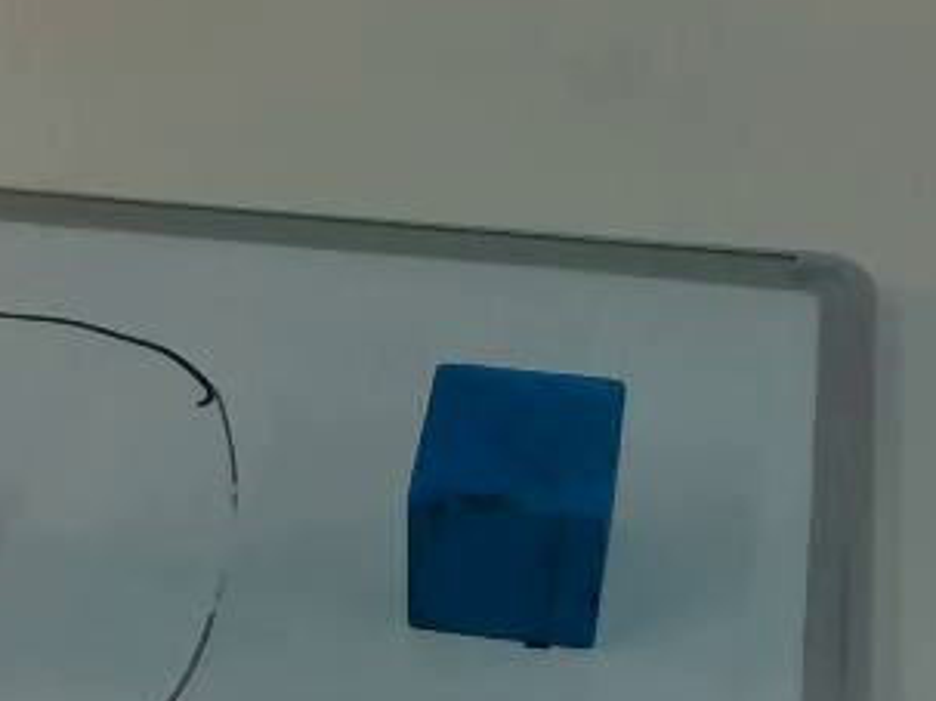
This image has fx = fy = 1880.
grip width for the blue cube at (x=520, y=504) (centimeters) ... 5
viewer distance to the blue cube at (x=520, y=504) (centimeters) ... 45
